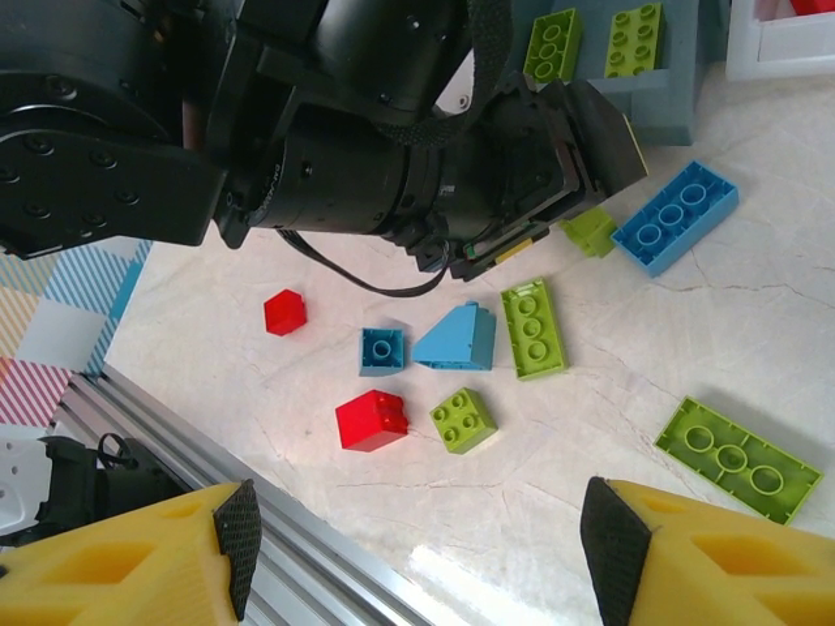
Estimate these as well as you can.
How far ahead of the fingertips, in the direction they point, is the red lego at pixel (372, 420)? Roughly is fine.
22 cm
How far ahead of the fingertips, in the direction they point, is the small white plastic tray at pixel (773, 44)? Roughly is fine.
24 cm
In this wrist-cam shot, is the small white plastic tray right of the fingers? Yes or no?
yes
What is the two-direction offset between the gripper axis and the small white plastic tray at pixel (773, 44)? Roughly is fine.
right by 19 cm; up by 8 cm
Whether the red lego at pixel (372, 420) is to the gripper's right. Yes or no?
no
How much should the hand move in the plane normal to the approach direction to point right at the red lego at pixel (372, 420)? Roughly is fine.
left by 3 cm; down by 15 cm
